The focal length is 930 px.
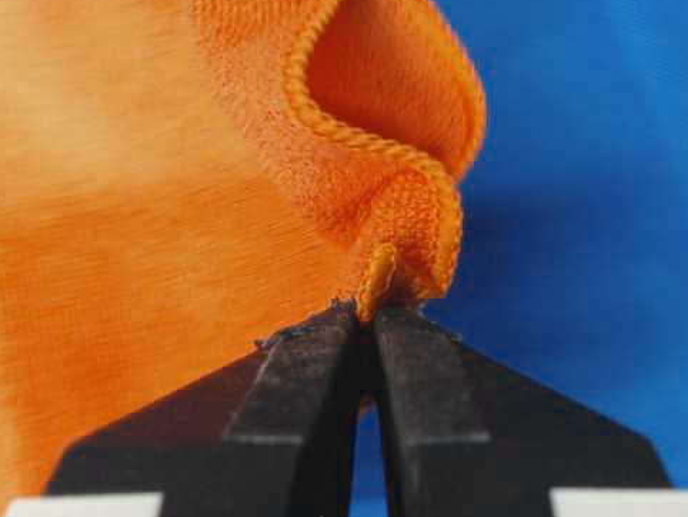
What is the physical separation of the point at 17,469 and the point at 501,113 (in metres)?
0.169

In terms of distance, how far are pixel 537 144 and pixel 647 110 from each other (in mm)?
35

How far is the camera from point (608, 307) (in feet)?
0.852

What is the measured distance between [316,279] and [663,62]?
0.127 metres

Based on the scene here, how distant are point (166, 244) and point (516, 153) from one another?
10.5 centimetres

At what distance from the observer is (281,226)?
0.842ft

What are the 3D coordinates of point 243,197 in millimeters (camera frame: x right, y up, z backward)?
(-28, 17, -261)

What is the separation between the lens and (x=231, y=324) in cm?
25.2

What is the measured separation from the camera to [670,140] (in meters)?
0.274

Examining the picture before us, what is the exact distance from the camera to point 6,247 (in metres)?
0.260

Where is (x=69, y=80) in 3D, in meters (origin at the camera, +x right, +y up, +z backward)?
(-0.080, 0.052, -0.276)

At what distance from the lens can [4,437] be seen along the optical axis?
0.244 metres

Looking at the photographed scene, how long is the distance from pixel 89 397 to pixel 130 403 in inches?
0.43

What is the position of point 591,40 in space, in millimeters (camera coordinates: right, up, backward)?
(76, 67, -285)

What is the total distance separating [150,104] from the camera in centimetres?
27.0

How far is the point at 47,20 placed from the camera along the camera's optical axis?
0.282 meters

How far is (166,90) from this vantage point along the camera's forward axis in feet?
0.888

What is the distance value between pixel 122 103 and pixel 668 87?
0.532ft
